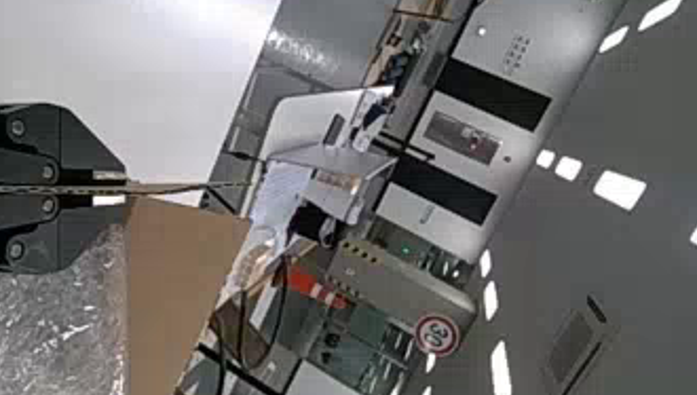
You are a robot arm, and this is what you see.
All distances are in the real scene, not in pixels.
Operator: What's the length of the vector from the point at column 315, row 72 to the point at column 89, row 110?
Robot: Looks like 3103 mm.
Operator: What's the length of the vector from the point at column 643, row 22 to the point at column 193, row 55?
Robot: Looks like 8558 mm.
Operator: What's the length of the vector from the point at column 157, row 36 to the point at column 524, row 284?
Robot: Looks like 6619 mm.
